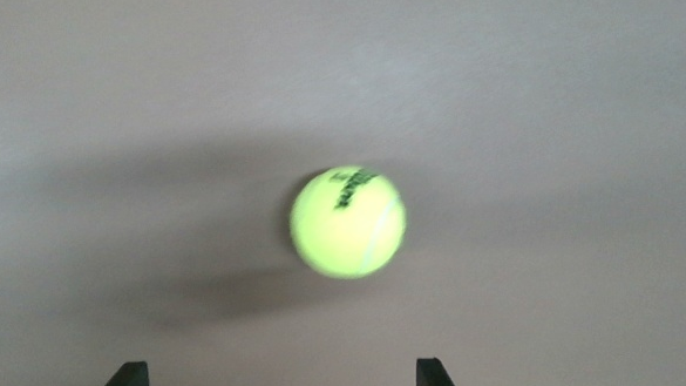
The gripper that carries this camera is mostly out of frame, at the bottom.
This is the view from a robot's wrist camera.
[request] My camera shows the yellow-green tennis ball; should I move up or down in this frame to point straight at it? Format: JSON
[reply] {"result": "up"}
[request] Left of the end effector or right of it, where's the yellow-green tennis ball? Format: JSON
[reply] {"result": "right"}
[request] how far till the fingertips are even with the yellow-green tennis ball
(Unit: mm) Format: JSON
[reply] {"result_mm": 101}
